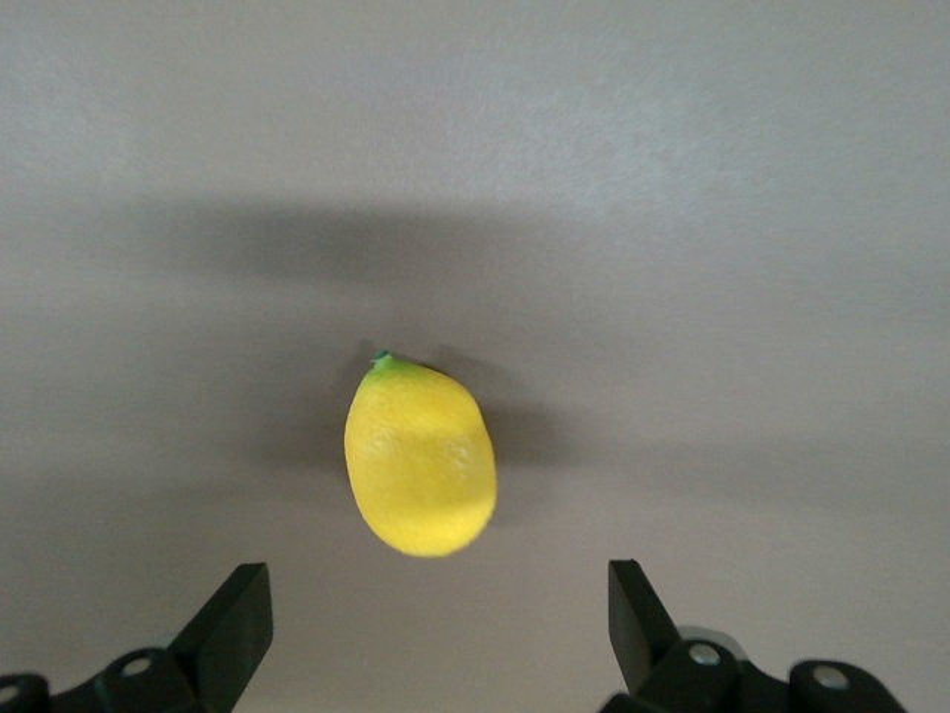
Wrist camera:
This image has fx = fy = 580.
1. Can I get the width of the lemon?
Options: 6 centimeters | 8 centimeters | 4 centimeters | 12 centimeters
6 centimeters
